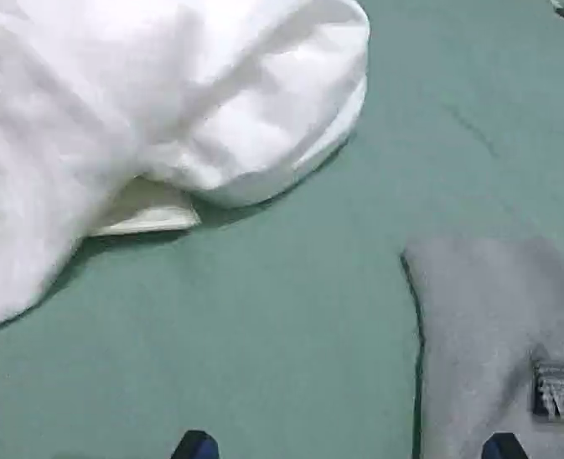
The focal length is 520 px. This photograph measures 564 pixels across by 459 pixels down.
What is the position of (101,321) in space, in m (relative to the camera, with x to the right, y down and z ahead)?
(-0.072, 0.034, 0.190)

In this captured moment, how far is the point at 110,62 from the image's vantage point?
15.6cm

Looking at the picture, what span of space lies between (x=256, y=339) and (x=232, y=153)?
0.073m

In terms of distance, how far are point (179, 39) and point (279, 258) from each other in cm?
10.6

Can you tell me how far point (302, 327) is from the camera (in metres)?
0.201

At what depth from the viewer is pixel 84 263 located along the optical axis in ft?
0.683

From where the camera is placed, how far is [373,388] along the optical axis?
186 mm

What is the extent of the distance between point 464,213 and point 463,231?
0.015 meters

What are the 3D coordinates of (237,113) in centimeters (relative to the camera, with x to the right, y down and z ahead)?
(-1.5, -3.9, 17.0)

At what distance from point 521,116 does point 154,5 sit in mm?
307

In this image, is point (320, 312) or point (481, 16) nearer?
point (320, 312)

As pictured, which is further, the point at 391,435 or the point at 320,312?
the point at 320,312

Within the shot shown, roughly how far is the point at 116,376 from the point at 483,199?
217 millimetres

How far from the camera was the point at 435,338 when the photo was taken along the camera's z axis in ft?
0.640

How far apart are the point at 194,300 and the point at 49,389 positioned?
0.068 metres

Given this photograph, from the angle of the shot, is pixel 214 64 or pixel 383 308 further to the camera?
pixel 383 308

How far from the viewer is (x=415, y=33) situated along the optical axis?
0.435 meters

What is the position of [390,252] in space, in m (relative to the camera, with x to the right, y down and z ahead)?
(0.051, 0.011, 0.237)

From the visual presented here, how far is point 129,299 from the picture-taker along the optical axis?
0.200m

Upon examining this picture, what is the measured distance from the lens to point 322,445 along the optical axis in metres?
0.168

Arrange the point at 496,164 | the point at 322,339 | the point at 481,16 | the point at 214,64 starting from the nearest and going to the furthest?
the point at 214,64 → the point at 322,339 → the point at 496,164 → the point at 481,16

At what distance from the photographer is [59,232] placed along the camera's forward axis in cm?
18.2

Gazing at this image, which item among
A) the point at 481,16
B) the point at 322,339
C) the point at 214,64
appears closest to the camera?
the point at 214,64
